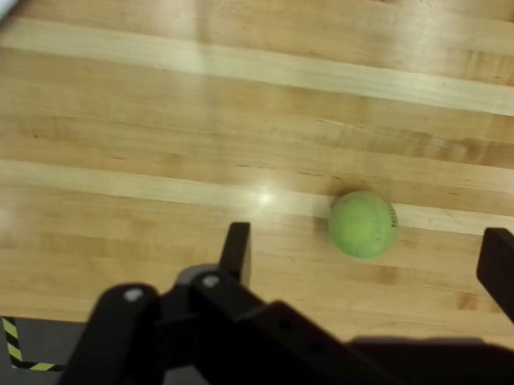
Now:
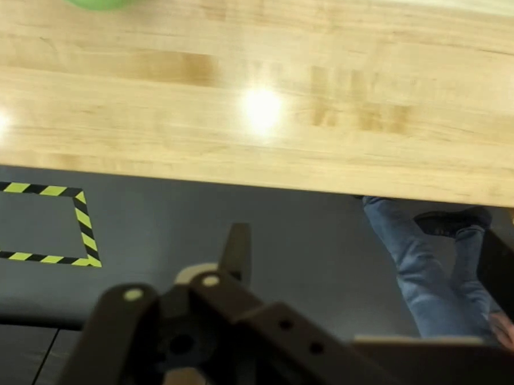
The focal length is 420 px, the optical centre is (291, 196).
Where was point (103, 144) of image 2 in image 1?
hidden
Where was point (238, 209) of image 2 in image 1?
hidden
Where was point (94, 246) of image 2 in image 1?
hidden
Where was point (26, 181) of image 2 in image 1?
hidden
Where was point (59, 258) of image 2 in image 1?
hidden
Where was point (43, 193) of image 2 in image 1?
hidden
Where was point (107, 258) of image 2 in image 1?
hidden
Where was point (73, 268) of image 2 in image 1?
hidden
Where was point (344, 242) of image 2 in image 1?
hidden
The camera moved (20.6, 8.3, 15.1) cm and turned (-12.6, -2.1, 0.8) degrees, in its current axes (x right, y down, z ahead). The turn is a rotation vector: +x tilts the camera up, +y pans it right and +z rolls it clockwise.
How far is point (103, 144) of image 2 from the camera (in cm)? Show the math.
In image 1: hidden, so can't triangulate
Depth ~ 36.9 cm
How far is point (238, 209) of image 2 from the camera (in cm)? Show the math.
In image 1: hidden, so can't triangulate
Depth ~ 156.7 cm
